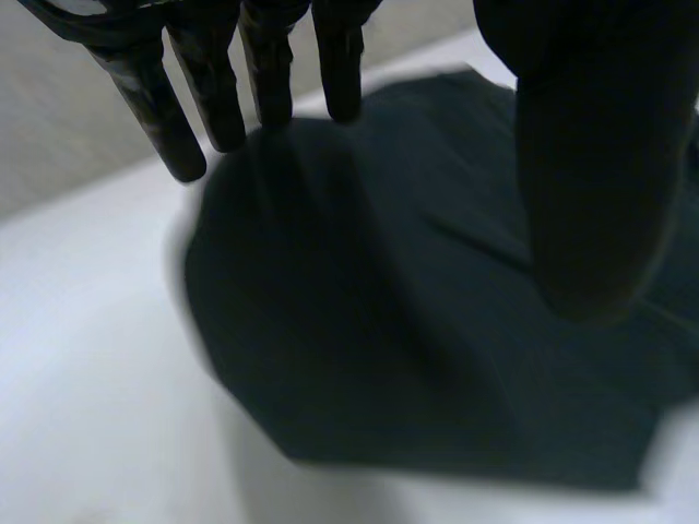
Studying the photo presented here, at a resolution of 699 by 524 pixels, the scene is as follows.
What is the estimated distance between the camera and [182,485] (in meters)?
0.23

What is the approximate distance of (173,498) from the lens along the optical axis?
0.23m

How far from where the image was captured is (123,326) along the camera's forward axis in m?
0.36

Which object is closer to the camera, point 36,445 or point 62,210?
point 36,445

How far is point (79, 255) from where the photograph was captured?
0.48m

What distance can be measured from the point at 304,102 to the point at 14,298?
514 mm

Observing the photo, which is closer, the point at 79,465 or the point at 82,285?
the point at 79,465

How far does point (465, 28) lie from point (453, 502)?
85.0cm

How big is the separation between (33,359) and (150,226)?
0.20 meters

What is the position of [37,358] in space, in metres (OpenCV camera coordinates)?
(-0.254, 0.076, 0.345)

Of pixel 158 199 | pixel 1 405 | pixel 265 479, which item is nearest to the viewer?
pixel 265 479

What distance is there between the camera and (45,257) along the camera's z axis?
1.635 feet

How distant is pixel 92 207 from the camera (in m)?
0.59

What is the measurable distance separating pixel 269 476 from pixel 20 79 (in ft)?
2.08

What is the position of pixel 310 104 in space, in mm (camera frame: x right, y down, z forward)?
(-67, -273, 722)

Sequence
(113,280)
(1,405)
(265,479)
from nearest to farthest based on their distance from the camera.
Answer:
(265,479) → (1,405) → (113,280)

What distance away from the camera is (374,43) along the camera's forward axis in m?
0.75

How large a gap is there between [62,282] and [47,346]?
10.7 cm

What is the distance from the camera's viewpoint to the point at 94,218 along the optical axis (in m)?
0.56

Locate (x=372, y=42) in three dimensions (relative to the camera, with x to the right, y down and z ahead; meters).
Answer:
(0.039, -0.392, 0.747)

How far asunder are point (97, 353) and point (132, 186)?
362 millimetres

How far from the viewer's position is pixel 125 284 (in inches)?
16.12

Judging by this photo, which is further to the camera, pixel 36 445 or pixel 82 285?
pixel 82 285
